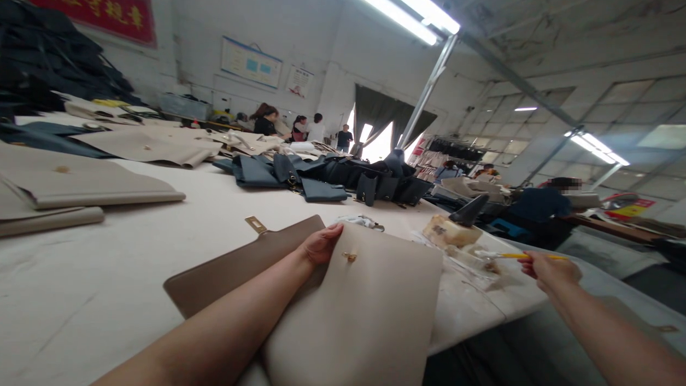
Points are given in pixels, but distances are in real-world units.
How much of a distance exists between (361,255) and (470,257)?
0.39 meters

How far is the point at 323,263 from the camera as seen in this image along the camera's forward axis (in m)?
0.33

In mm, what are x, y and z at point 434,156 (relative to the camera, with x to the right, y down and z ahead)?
(3097, -1660, 5874)

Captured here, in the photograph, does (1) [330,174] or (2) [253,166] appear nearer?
(2) [253,166]

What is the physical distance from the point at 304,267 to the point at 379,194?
0.64 metres

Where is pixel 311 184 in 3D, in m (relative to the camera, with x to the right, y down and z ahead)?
(-0.139, -0.048, 0.770)

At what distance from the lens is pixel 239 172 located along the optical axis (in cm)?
75.1

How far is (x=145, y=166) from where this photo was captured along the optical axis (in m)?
0.69

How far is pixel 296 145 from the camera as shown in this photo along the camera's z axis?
1.67 meters

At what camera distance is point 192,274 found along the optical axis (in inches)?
8.93

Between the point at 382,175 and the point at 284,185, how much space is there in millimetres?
446

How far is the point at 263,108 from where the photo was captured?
2407 millimetres

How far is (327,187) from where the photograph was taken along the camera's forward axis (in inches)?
30.39

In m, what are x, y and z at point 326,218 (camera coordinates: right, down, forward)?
(-0.049, 0.098, 0.508)

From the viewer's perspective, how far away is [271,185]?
2.354 feet

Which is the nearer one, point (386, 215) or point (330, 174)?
point (386, 215)

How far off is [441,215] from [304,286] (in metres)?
0.50

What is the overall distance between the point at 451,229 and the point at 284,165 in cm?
70.9

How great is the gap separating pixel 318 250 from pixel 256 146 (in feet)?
3.58

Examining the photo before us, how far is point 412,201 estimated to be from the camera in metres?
0.92
